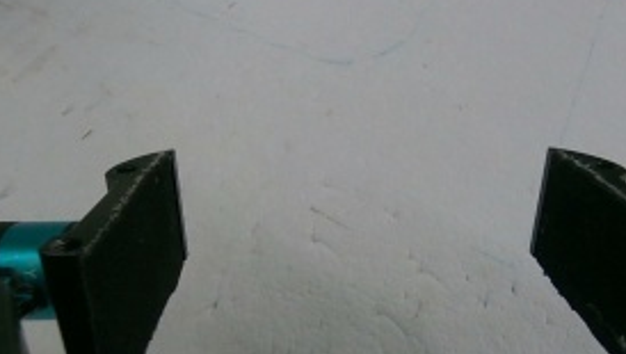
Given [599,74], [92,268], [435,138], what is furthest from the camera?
[599,74]

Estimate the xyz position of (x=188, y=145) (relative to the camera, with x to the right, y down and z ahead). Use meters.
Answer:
(-0.043, -0.011, 0.172)

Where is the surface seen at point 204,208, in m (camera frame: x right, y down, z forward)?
(-0.034, 0.010, 0.156)

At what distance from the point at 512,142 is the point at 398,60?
57 millimetres

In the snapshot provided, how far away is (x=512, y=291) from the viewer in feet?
0.474

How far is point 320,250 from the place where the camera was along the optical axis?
0.491ft

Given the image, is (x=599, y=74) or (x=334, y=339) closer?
(x=334, y=339)

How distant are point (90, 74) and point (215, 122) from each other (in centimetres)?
5.5

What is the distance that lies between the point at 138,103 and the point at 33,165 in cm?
4.1

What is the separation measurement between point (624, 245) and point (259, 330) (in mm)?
90

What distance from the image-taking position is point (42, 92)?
7.28 inches

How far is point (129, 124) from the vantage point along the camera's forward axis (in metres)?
0.177

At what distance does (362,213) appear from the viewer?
15.9cm

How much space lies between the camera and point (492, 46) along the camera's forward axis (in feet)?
0.698

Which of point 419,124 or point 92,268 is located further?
point 419,124

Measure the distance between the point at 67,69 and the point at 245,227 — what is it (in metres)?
0.100

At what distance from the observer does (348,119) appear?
0.183m

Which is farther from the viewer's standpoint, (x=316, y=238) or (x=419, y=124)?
(x=419, y=124)

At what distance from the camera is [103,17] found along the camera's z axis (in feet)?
0.698

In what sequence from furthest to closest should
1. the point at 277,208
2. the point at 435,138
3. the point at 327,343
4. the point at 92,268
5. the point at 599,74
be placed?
the point at 599,74, the point at 435,138, the point at 277,208, the point at 327,343, the point at 92,268

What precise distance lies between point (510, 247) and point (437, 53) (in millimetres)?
92

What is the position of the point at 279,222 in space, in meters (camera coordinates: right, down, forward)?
(-0.010, 0.014, 0.155)

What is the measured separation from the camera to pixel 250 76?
7.67 inches
